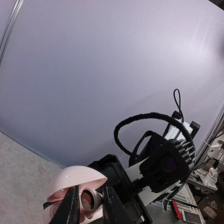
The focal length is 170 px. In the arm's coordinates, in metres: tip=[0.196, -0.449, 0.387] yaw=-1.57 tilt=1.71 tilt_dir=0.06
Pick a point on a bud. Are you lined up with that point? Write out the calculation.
Bud: at (89, 200)
Going straight down, the gripper lands at: (81, 207)
Offset right in the image ≈ 0.005 m
Offset up in the image ≈ 0.007 m
Image right, in the arm's axes = (cos(yaw), sin(yaw)) = (cos(-1.57), sin(-1.57)) = (0.001, -1.000)
Image up, in the arm's axes = (-sin(yaw), cos(yaw)) = (1.000, 0.001)
Move = offset right · image right + offset up · image up = 0.005 · (0.001, -1.000) + 0.007 · (1.000, 0.001) = (0.007, -0.005) m
New position = tip + move = (0.196, -0.449) + (0.007, -0.005) = (0.203, -0.454) m
Distance to move = √(0.007² + (-0.005)²) = 0.009 m
Lined up (within 0.02 m)? 0.009 < 0.02, so yes
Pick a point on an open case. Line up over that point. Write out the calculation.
Open case: at (78, 176)
Going straight down, the gripper lands at: (81, 207)
Offset right in the image ≈ -0.010 m
Offset up in the image ≈ 0.008 m
Image right, in the arm's axes = (cos(yaw), sin(yaw)) = (cos(-1.57), sin(-1.57)) = (0.001, -1.000)
Image up, in the arm's axes = (-sin(yaw), cos(yaw)) = (1.000, 0.001)
Move = offset right · image right + offset up · image up = -0.010 · (0.001, -1.000) + 0.008 · (1.000, 0.001) = (0.008, 0.010) m
New position = tip + move = (0.196, -0.449) + (0.008, 0.010) = (0.204, -0.439) m
Distance to move = √(0.008² + 0.010²) = 0.013 m
Lined up before the move (within 0.02 m)? 0.013 < 0.02, so yes
